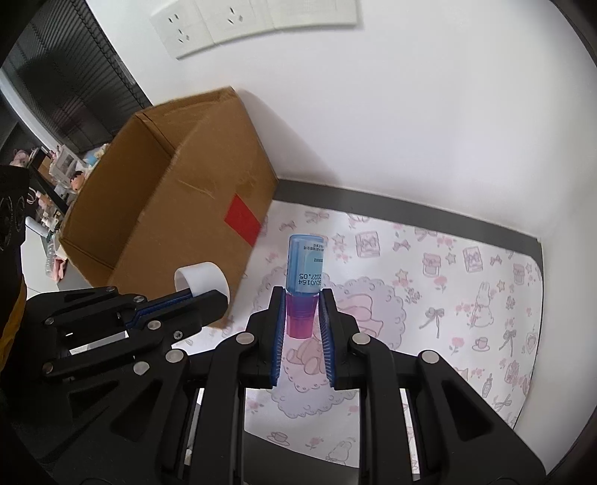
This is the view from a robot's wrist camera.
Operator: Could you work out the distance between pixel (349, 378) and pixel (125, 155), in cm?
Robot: About 50.9 centimetres.
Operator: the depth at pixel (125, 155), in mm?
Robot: 350 millimetres from the camera.
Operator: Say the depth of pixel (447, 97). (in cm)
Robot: I'd say 17.8 centimetres.
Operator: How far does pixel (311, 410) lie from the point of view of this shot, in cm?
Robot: Maybe 26.3 centimetres.
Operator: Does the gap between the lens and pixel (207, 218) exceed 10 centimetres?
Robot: yes
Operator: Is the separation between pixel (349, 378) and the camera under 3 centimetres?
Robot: no
